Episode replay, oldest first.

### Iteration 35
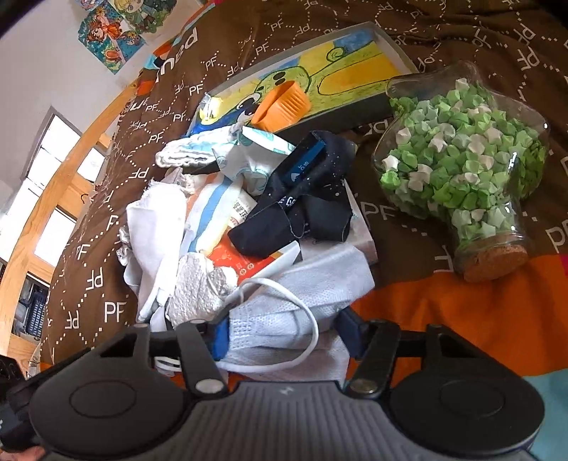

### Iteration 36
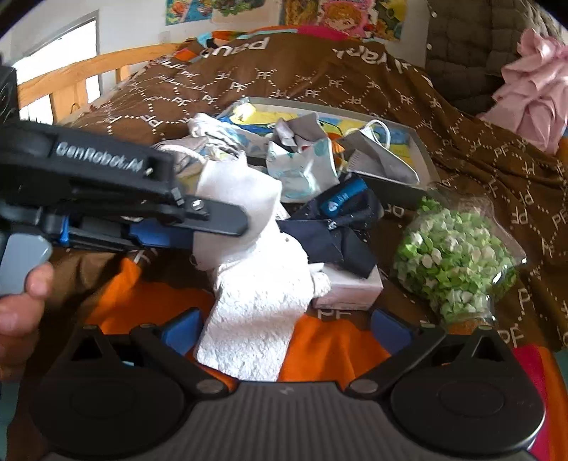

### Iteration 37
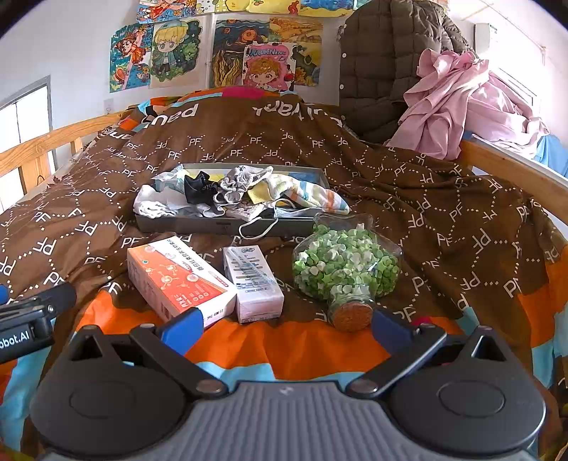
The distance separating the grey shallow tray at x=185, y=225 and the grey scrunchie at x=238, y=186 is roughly 11.0 centimeters.
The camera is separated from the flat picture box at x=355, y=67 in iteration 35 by 31.4 centimeters.
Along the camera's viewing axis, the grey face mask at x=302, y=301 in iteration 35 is 12.2 centimeters out.
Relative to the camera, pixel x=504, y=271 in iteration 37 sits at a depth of 24.9 centimeters.
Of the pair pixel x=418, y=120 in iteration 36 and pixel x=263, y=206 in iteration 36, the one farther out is pixel x=418, y=120 in iteration 36.
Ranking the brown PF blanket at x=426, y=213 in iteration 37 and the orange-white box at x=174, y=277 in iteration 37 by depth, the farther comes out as the brown PF blanket.
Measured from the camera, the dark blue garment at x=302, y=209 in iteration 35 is 19.2 centimeters away.
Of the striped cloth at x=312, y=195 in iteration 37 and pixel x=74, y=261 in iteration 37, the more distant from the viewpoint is the striped cloth at x=312, y=195 in iteration 37.
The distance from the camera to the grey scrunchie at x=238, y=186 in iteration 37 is 39.3 centimeters.
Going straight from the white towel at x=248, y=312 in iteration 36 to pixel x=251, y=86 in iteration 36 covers 55.5 centimeters.
